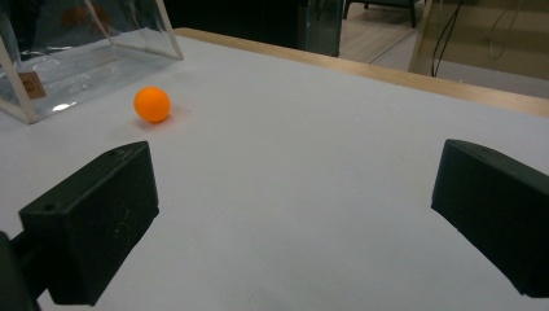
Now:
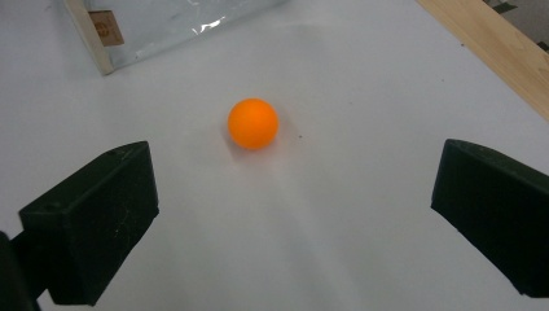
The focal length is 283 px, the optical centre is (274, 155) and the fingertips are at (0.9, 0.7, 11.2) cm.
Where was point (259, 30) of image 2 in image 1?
[149, 80]
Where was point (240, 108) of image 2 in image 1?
[140, 92]
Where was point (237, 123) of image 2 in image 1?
[139, 100]
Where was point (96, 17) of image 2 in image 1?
[24, 77]
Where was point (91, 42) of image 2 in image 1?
[19, 95]
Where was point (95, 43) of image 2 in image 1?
[22, 96]
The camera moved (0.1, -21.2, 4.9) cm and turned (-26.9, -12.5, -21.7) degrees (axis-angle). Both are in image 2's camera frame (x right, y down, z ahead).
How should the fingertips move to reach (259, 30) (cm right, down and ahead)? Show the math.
Match in image 1: (149, 80)
Lens distortion: small
Without the rotation = (149, 80) rotated by (26.9, 12.5, 21.7) degrees = (263, -127)
Parallax in y = -127 - 30 = -157 px
Pixels from centre = -127 - 155 = -282 px
Depth = (focal length * move down - pixels from centre * move ahead) / parallax = (283 * (-21.2) - (-282) * 4.9) / (-157) = (-5999.6 - (-1381.8)) / (-157) = -4617.8 / (-157) = 29.4 cm
Right of the camera = (x - centre x) * depth / focal length = (259 - 274) * 29.4 / 283 = -1.6 cm
Down from the camera = (y - centre y) * depth / focal length = (30 - 155) * 29.4 / 283 = -13.0 cm
Offset = (right, down, depth) - fingertips = (-1.6, -13.0, 29.4) - (0.9, 0.7, 11.2) = (-2.5, -13.7, 18.2) cm
Would closing now pinch that exact spot? no
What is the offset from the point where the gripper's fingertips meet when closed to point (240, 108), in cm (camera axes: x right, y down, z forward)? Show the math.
Match in image 1: (140, 92)
Lens distortion: small
Without the rotation = (140, 92) rotated by (26.9, 12.5, 21.7) degrees = (249, -112)
Parallax in y = -112 - 108 = -220 px
Pixels from centre = -112 - 155 = -267 px
Depth = (focal length * move down - pixels from centre * move ahead) / parallax = (283 * (-21.2) - (-267) * 4.9) / (-220) = (-5999.6 - (-1308.3)) / (-220) = -4691.3 / (-220) = 21.3 cm
Right of the camera = (x - centre x) * depth / focal length = (240 - 274) * 21.3 / 283 = -2.6 cm
Down from the camera = (y - centre y) * depth / focal length = (108 - 155) * 21.3 / 283 = -3.5 cm
Offset = (right, down, depth) - fingertips = (-2.6, -3.5, 21.3) - (0.9, 0.7, 11.2) = (-3.5, -4.2, 10.1) cm
Would closing now pinch that exact spot? no
